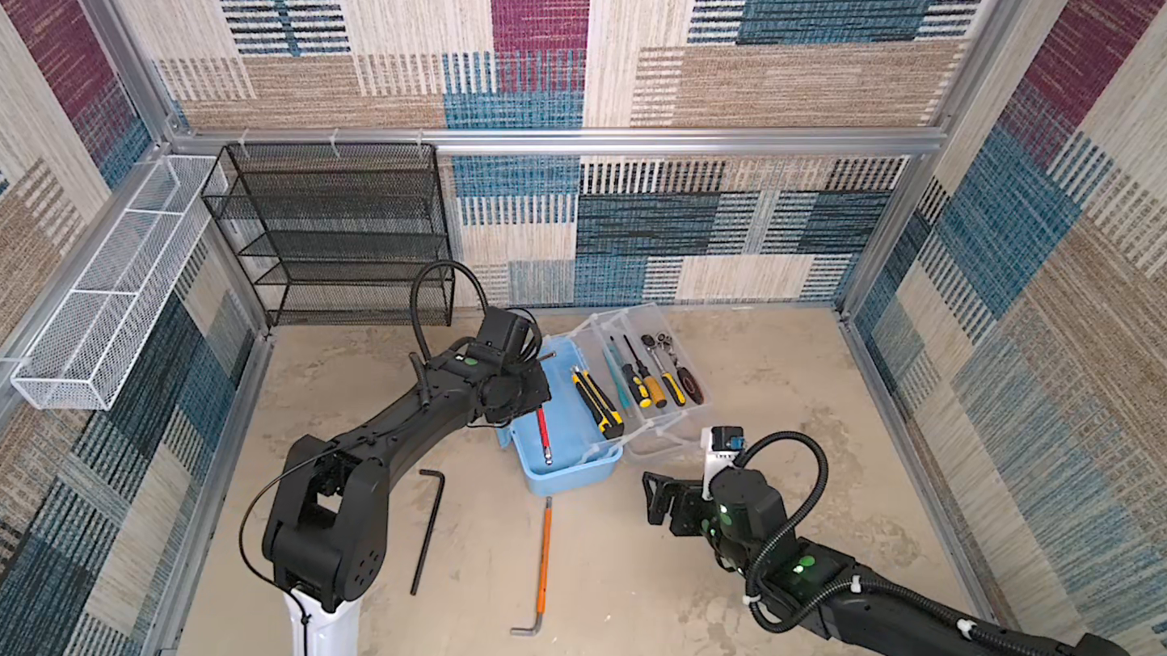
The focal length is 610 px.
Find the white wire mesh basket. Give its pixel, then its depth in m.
(88, 344), 0.727 m
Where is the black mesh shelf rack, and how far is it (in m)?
(326, 233), 1.126 m
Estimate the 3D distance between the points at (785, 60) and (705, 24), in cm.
14.1
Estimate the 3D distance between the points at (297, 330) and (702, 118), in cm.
84.7
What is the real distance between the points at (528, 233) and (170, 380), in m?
0.648
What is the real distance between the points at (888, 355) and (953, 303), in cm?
19.8
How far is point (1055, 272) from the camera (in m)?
0.772
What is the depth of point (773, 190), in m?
1.076
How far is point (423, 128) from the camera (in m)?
0.958
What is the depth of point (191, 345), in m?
1.029
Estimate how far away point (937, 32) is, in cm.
86.8
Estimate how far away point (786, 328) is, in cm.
120.6
